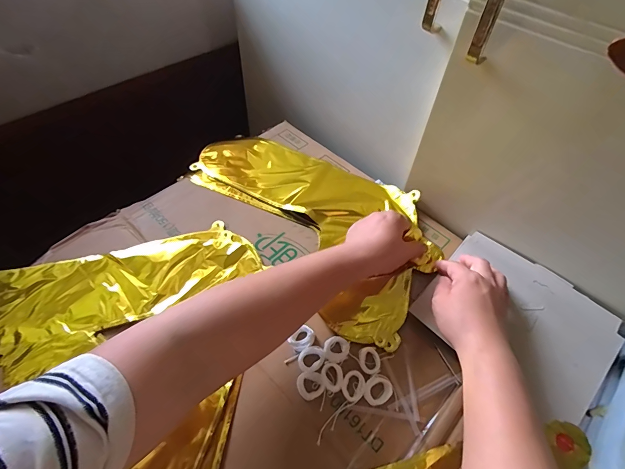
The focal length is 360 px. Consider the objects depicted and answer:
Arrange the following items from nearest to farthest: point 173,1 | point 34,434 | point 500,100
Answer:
point 34,434 < point 500,100 < point 173,1

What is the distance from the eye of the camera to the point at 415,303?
0.436 meters

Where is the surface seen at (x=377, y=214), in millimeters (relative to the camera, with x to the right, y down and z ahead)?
(80, -24, 440)

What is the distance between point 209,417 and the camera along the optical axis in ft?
1.168

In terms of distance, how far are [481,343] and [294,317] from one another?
17.2 cm

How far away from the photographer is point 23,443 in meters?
0.188

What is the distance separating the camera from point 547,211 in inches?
21.01

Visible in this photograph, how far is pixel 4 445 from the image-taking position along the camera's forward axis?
0.607 feet

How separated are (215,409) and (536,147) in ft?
1.760

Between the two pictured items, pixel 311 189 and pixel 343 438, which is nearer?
pixel 343 438

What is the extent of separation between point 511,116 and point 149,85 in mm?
711

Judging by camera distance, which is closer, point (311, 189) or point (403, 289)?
point (403, 289)

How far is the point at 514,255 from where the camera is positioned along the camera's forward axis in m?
0.480

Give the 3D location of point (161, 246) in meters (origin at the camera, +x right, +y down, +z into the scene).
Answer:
(-0.200, 0.016, 0.476)

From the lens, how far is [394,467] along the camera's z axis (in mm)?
342

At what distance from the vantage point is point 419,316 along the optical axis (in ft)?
1.405

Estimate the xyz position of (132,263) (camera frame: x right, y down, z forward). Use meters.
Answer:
(-0.229, 0.037, 0.458)

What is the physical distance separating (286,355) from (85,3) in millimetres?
781

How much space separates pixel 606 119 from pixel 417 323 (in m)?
0.367

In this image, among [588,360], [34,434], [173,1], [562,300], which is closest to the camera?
[34,434]

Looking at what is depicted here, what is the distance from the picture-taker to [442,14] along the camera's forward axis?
0.394 metres

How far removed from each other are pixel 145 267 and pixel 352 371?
0.919 ft

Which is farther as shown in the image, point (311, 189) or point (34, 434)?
point (311, 189)
